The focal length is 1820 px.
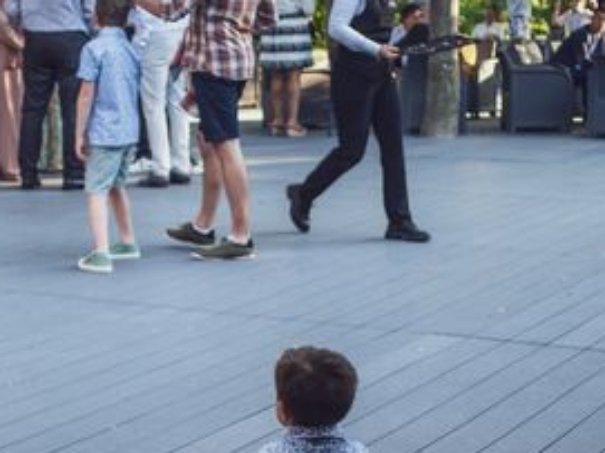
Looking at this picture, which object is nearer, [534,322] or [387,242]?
[534,322]

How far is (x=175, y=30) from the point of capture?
1361 cm

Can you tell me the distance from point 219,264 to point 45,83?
416cm

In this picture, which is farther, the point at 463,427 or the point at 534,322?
the point at 534,322

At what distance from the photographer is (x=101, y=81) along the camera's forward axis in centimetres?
923

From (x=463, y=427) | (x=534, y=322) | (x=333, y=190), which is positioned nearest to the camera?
(x=463, y=427)

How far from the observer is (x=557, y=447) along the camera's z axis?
5.91 metres

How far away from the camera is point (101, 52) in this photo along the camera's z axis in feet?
30.2

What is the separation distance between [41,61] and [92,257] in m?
4.15

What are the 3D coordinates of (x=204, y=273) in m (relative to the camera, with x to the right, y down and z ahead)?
(-0.51, 0.24, 9.47)

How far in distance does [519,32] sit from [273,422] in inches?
762

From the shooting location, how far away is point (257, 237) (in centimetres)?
1082

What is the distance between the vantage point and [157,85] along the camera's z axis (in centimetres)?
1329

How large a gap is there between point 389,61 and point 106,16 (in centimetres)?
171

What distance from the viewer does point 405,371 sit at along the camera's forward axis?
706 cm

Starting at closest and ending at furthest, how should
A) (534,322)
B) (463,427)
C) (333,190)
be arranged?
(463,427) < (534,322) < (333,190)

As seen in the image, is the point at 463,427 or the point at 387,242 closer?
the point at 463,427

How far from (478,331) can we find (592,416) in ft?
5.22

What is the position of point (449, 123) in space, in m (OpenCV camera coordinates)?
(1.48, -1.03, 18.45)

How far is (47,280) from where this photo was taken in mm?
9292

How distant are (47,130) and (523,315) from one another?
23.1ft

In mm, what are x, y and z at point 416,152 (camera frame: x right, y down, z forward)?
(1028, -665, 16540)

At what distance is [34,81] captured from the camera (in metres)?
13.4
